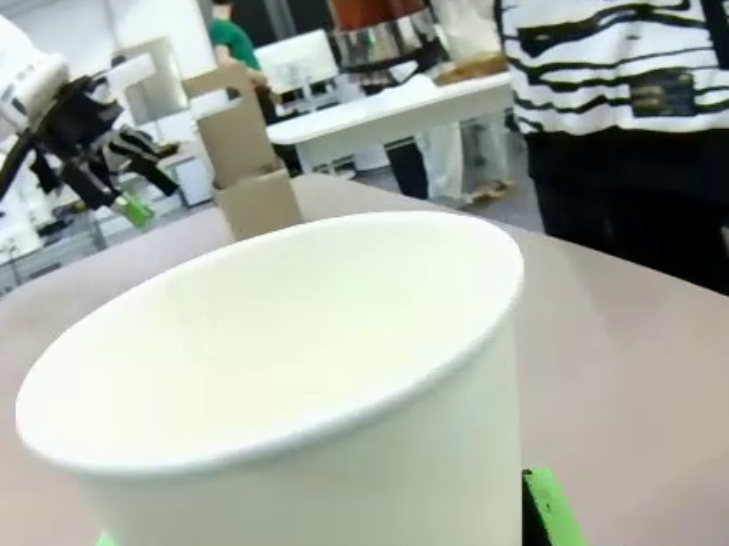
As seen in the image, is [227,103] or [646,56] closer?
[646,56]

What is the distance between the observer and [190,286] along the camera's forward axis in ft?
0.48

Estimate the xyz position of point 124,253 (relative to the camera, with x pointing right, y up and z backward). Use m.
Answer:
(-0.383, 0.036, -0.970)

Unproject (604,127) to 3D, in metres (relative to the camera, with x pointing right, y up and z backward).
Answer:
(0.202, 0.124, -0.500)

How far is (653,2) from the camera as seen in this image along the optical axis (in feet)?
1.41

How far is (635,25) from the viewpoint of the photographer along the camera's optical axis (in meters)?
0.45

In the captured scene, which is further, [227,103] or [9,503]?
[227,103]

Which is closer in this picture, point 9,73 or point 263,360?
point 263,360

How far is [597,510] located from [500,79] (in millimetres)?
1944

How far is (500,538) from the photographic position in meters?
0.10

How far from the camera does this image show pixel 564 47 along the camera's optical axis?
506 mm

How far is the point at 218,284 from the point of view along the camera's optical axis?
5.85 inches

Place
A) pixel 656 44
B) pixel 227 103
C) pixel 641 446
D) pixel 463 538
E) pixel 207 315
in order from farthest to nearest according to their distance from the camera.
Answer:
pixel 227 103 → pixel 656 44 → pixel 641 446 → pixel 207 315 → pixel 463 538

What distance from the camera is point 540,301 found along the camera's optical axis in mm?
447

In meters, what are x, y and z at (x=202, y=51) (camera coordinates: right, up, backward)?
(-1.672, 2.395, -6.357)

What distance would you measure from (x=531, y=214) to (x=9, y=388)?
3.22 metres

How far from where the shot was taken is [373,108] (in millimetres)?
2000

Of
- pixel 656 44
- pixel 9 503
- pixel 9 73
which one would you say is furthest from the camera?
pixel 9 73

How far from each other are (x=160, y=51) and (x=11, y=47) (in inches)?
244.00

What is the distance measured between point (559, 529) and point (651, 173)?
44.5 cm

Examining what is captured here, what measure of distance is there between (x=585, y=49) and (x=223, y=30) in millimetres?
4330

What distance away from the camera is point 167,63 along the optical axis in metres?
6.22

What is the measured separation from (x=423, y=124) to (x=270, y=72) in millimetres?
3386
